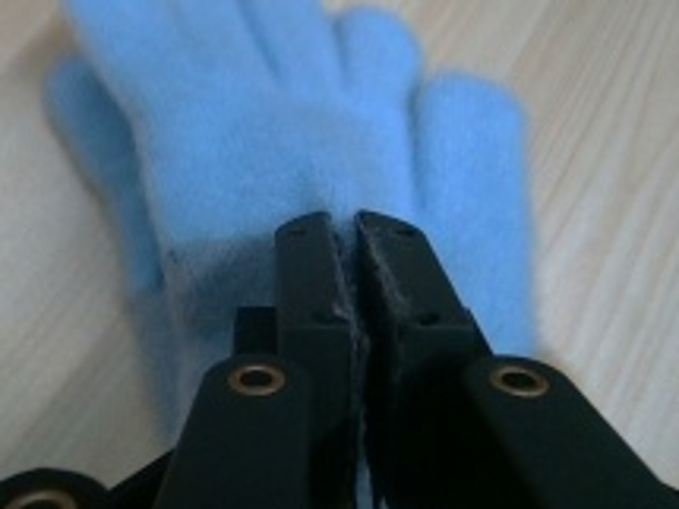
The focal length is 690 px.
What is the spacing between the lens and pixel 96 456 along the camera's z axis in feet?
0.39

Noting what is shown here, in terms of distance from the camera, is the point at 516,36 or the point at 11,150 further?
the point at 516,36

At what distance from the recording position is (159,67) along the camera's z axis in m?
0.12

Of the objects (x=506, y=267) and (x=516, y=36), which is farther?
(x=516, y=36)

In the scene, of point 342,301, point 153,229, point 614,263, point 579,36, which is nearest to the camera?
point 342,301

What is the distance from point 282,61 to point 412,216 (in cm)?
4.3

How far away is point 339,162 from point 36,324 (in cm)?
6.4

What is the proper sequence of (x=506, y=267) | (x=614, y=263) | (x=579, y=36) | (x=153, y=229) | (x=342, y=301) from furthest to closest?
(x=579, y=36), (x=614, y=263), (x=506, y=267), (x=153, y=229), (x=342, y=301)

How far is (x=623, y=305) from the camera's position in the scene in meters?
0.16

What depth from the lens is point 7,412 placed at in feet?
0.38

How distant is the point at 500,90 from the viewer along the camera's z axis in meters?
0.16

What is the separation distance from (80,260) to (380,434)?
0.240 ft

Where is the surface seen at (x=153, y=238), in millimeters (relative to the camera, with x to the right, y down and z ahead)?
(-32, -3, 116)

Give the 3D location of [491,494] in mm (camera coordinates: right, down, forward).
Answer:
(14, 22, 67)

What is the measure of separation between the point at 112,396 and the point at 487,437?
7.8 cm

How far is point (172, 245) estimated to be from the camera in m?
0.11

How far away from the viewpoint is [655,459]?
0.15 m

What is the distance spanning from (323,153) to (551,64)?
80 mm

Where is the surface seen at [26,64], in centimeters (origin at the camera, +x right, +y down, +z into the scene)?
(-6.7, -4.0, 13.8)

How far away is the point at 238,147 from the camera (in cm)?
12.3

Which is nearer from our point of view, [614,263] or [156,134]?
[156,134]

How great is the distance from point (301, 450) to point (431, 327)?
0.02 metres

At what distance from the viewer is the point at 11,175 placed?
13.0cm
